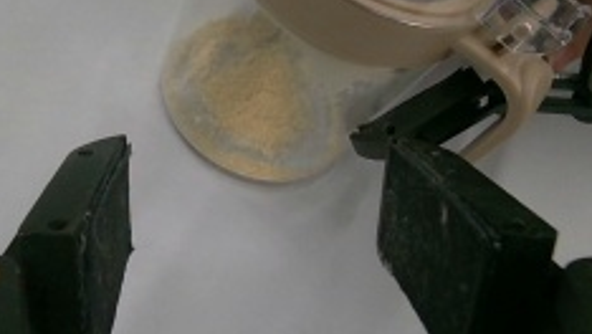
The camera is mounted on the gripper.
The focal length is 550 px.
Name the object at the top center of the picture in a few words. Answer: clear container with tan lid
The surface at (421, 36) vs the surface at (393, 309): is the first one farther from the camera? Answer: nope
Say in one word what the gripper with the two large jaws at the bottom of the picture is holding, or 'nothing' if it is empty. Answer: nothing
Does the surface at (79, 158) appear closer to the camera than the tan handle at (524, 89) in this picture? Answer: yep
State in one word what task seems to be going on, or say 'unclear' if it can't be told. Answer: unclear
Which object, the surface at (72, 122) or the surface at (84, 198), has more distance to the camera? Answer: the surface at (72, 122)
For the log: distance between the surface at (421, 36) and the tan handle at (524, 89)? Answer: about 0.032 meters
